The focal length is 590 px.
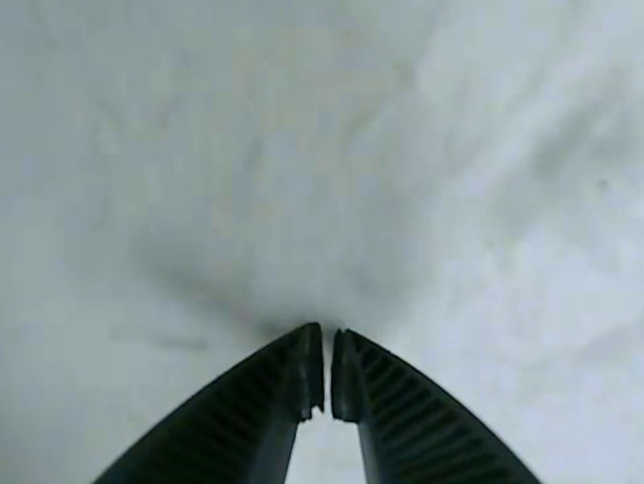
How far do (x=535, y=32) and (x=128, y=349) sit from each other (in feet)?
0.32

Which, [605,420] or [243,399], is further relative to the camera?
[605,420]

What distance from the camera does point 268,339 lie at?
0.399 ft

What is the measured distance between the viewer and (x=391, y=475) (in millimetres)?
85

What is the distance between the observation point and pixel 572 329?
0.12 meters

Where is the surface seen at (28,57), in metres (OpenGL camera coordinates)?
(-0.050, 0.032, -0.106)

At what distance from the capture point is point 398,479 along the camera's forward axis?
84 millimetres

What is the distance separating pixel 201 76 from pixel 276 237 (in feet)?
0.10

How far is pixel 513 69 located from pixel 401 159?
24 millimetres

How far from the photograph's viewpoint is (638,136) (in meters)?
0.10

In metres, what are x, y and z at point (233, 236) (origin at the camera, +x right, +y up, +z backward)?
(-0.017, 0.001, -0.114)

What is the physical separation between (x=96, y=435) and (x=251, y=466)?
59 mm

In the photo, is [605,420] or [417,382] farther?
[605,420]

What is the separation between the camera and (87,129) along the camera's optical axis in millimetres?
109

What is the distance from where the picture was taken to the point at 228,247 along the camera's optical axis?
0.378ft

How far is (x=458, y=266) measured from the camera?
114mm

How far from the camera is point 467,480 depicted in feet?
0.27

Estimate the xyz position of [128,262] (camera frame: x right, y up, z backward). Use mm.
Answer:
(-38, -4, -117)

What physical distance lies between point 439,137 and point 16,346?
3.73 inches

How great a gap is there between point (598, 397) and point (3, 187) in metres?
0.12
